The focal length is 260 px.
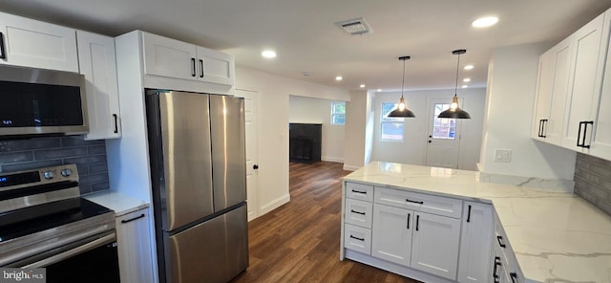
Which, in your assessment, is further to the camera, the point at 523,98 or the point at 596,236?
the point at 523,98

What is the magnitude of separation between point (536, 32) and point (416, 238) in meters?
1.94

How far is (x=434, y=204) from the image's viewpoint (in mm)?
2311

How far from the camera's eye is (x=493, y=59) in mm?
2488

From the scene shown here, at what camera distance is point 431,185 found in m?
2.43

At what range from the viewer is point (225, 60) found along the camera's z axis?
2.39 m

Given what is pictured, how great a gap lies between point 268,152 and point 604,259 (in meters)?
3.48

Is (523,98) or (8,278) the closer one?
(8,278)

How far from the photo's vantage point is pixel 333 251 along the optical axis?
3.01 meters

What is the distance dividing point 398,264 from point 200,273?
183 centimetres

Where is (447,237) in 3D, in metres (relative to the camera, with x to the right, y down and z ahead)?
(1.25, 0.84, 2.28)

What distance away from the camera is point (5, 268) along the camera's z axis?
1.36 m

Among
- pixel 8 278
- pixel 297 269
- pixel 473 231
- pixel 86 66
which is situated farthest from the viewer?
pixel 297 269

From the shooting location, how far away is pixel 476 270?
2.17 m

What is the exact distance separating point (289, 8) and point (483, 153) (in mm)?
2444

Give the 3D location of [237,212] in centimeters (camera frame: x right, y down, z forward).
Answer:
(-64, 67, 243)

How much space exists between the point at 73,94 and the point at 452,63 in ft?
12.1

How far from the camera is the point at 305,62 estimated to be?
10.3 ft

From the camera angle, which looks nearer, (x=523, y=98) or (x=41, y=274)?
(x=41, y=274)

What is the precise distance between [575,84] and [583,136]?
0.38 meters

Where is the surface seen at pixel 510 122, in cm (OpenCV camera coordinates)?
(194, -18, 246)

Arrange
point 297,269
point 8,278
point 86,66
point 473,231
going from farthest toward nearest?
point 297,269 → point 473,231 → point 86,66 → point 8,278

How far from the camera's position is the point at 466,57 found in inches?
113
